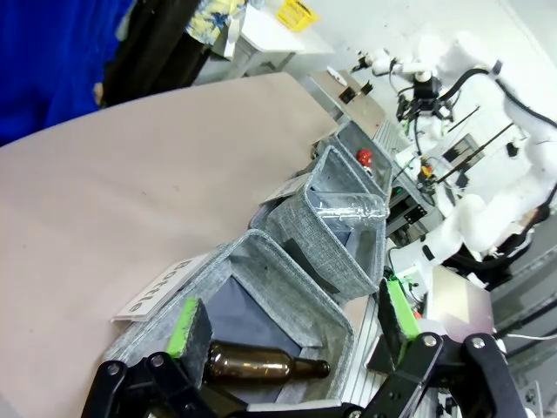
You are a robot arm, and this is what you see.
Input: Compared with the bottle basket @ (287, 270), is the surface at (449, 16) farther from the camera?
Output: Yes
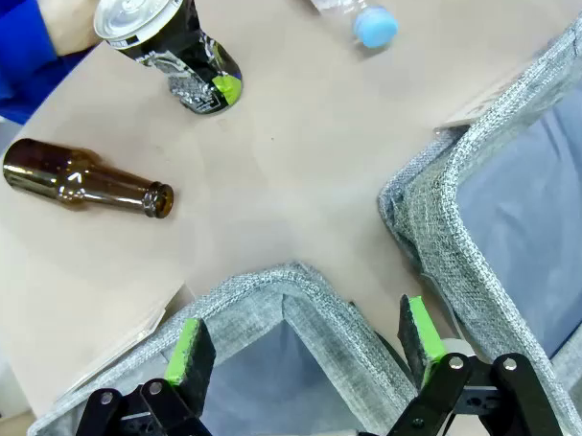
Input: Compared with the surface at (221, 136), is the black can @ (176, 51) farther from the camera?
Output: No
